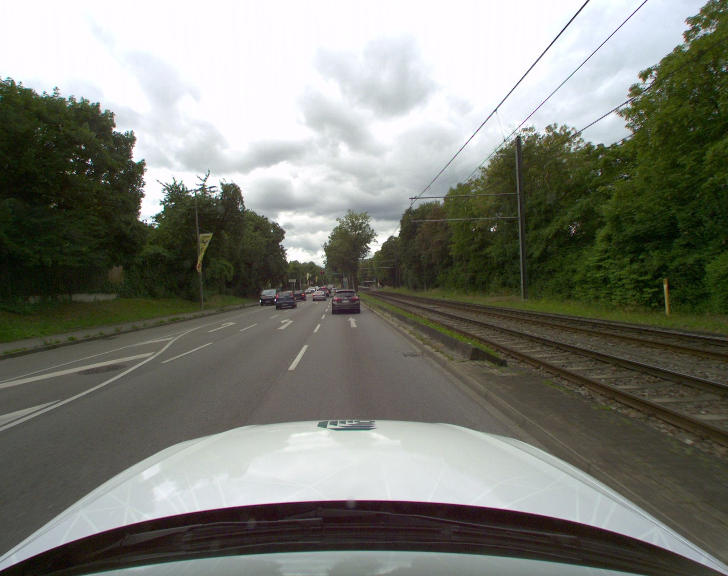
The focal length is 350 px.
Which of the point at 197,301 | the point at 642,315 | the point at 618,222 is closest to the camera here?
the point at 642,315

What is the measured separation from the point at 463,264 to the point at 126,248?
31098mm

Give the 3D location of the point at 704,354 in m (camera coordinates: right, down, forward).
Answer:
(7.02, 1.36, 7.81)

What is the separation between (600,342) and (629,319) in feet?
17.2

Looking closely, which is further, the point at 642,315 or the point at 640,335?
the point at 642,315

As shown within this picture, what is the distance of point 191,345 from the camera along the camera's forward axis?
9838 millimetres

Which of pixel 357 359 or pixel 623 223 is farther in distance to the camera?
pixel 623 223

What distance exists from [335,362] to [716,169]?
13.5 m

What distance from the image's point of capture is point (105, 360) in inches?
318

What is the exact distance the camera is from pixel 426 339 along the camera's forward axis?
9.33 m

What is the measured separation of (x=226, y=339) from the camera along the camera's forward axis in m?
11.1

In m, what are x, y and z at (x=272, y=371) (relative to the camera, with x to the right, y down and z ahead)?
(-1.77, 1.56, 6.63)

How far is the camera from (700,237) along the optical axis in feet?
46.1

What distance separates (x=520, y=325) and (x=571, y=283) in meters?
10.7

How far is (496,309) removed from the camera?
22.2m

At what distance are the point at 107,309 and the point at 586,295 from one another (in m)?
27.9

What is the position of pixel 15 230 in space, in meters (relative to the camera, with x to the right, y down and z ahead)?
(-17.30, -2.83, 16.33)

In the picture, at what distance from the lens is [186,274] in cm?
3513

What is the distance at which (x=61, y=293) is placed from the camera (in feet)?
62.7

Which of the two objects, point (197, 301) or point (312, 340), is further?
point (197, 301)

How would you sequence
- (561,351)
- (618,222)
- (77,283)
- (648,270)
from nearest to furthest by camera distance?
(561,351) < (648,270) < (618,222) < (77,283)

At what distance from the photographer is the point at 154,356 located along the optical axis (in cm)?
845

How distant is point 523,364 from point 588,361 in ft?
4.65
